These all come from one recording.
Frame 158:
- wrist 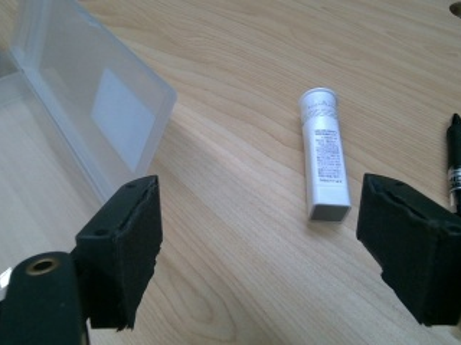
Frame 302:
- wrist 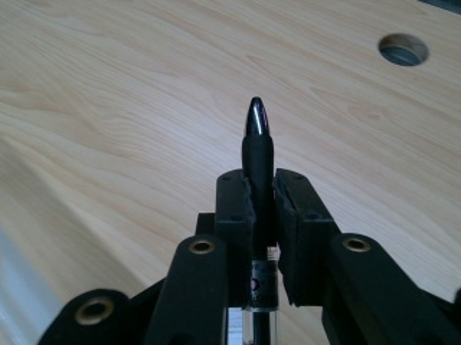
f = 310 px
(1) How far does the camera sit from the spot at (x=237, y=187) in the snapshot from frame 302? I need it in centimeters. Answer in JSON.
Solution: {"estimate_cm": 9.0}
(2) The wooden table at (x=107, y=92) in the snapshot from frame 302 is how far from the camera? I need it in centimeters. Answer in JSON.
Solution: {"estimate_cm": 30.5}
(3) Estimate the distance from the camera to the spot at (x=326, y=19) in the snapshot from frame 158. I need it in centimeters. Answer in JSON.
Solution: {"estimate_cm": 31.8}
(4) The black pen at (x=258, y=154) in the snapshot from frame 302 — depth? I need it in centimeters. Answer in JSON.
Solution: {"estimate_cm": 9.5}
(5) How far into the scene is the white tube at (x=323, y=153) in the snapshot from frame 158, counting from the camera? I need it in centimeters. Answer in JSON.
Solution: {"estimate_cm": 17.8}
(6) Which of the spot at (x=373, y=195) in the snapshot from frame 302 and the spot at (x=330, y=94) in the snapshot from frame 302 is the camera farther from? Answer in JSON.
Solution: {"estimate": "spot at (x=330, y=94) in the snapshot from frame 302"}
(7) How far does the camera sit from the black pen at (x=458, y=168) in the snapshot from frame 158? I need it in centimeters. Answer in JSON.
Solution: {"estimate_cm": 18.5}
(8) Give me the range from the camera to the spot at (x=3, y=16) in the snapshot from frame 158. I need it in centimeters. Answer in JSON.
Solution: {"estimate_cm": 33.7}
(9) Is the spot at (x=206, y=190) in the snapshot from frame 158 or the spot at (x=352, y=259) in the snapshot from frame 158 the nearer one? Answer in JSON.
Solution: {"estimate": "spot at (x=352, y=259) in the snapshot from frame 158"}
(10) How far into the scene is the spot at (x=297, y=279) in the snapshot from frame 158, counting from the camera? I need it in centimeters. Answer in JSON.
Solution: {"estimate_cm": 15.5}
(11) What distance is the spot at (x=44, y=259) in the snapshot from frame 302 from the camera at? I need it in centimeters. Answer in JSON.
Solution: {"estimate_cm": 22.8}
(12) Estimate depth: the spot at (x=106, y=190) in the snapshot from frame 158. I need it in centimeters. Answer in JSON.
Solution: {"estimate_cm": 18.5}
